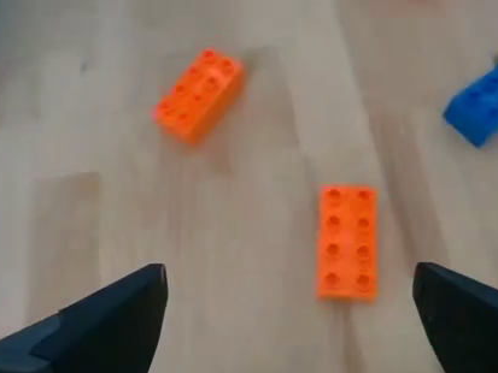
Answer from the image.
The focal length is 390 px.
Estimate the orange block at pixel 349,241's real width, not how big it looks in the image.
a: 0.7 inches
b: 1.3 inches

b

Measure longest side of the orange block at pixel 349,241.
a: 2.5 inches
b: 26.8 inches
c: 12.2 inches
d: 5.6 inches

a

